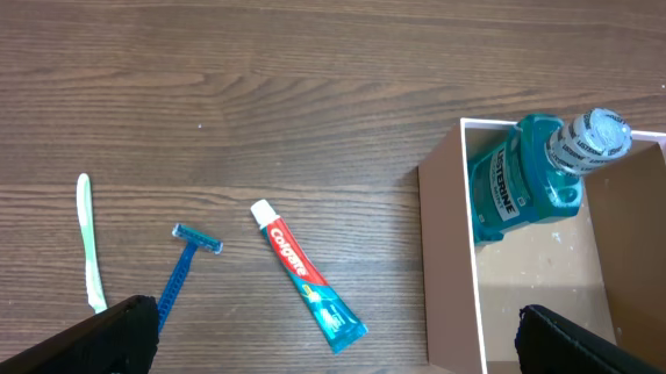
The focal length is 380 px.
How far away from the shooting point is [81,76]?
14.61 inches

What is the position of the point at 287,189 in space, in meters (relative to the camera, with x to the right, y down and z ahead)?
(-0.043, 0.003, 0.358)

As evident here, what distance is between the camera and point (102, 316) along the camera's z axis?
0.258ft

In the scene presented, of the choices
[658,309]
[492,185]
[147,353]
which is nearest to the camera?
[147,353]

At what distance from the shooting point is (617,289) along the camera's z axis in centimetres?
34.8

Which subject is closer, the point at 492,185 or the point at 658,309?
the point at 492,185

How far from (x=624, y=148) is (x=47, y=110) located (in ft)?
1.515

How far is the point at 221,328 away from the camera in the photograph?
31.6cm

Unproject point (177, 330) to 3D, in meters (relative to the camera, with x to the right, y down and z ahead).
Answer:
(-0.128, 0.118, 0.312)

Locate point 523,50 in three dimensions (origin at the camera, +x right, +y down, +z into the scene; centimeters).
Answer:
(22.6, -16.2, 44.1)

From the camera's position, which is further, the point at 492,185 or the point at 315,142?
the point at 315,142

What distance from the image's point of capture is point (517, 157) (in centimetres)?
25.8

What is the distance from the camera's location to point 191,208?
343 mm

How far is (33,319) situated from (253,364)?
0.591 feet

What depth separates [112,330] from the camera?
0.077 metres

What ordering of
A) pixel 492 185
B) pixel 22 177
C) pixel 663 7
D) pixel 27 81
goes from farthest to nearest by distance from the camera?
pixel 663 7
pixel 27 81
pixel 22 177
pixel 492 185

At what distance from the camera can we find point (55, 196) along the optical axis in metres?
0.333

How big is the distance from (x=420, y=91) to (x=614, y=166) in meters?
0.201

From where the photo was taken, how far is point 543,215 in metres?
0.249

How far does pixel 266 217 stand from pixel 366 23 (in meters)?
0.253

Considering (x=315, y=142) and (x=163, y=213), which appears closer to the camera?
(x=163, y=213)

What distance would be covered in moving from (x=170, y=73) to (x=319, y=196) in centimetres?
19.8

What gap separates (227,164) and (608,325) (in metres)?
0.392
